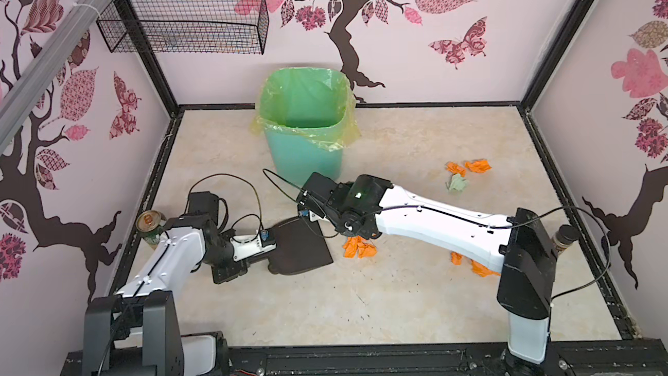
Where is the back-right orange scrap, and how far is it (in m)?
(480, 165), 1.078 m
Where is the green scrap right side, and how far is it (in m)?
(457, 183), 1.030 m
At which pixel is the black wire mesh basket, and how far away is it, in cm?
(229, 21), 81.4 cm
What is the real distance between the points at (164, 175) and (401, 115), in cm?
73.6
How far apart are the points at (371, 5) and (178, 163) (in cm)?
71.2
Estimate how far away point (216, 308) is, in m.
0.843
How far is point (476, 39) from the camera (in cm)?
111.4
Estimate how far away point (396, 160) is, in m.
1.130
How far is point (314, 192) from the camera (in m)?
0.616
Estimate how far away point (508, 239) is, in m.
0.473
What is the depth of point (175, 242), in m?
0.571
